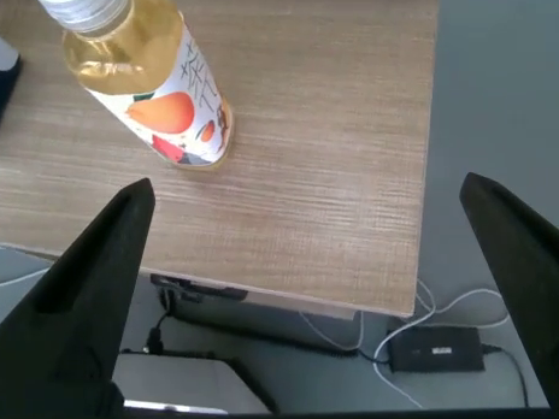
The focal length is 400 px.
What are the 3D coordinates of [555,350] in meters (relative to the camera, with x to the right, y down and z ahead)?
(0.055, 0.028, 0.079)

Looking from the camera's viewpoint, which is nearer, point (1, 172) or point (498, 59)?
point (1, 172)

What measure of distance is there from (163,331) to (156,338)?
0.027 meters

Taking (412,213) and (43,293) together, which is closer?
(43,293)

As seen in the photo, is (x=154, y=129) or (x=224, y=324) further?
(x=224, y=324)

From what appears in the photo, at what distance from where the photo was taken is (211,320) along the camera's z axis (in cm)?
101.7

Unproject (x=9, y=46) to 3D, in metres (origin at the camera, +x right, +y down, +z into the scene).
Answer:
(-0.271, -0.164, 0.389)

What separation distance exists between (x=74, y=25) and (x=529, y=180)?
106.4cm

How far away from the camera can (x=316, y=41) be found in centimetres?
36.5

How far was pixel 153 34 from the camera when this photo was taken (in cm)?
20.3

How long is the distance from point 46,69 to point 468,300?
3.147 ft

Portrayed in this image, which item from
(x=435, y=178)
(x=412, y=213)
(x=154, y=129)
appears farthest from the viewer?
(x=435, y=178)

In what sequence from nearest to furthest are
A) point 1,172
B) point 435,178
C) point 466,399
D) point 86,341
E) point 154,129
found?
point 86,341, point 154,129, point 1,172, point 466,399, point 435,178

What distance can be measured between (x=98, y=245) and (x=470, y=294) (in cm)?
102.3

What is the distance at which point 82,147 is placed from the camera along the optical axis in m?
0.362

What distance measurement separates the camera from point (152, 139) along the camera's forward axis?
11.02 inches

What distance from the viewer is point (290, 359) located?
0.966m

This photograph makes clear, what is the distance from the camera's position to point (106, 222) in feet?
0.312

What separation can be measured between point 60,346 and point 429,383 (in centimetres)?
100.2

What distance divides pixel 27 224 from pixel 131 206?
307 millimetres

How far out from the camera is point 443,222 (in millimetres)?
1013

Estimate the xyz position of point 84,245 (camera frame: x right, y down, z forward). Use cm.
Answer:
(-4.3, 0.8, 8.7)

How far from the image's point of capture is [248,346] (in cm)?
98.7
